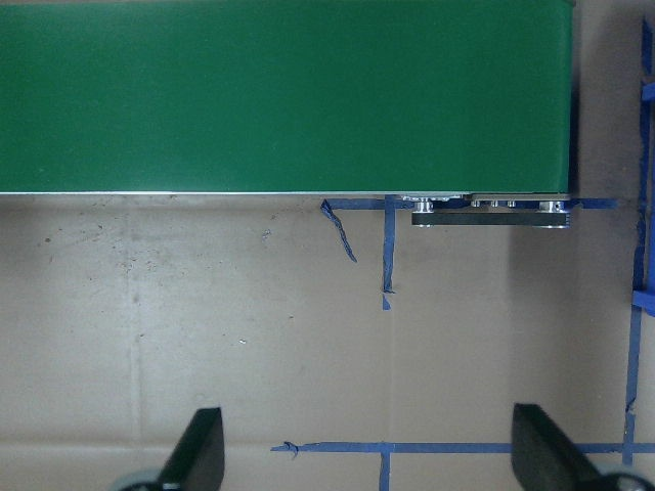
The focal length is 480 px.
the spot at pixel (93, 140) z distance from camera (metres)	0.382
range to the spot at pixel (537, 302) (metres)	0.455
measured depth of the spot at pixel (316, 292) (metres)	0.458
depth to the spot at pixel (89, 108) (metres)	0.380
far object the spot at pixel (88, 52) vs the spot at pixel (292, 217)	spot at pixel (292, 217)
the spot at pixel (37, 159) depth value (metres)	0.383
